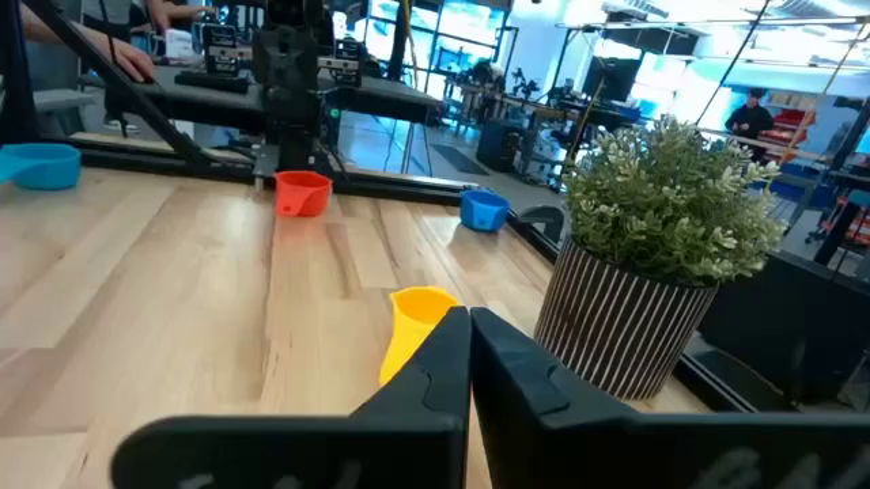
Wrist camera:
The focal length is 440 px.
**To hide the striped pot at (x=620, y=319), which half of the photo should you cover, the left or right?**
Right.

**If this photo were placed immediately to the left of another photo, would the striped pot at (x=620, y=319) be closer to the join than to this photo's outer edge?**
Yes.

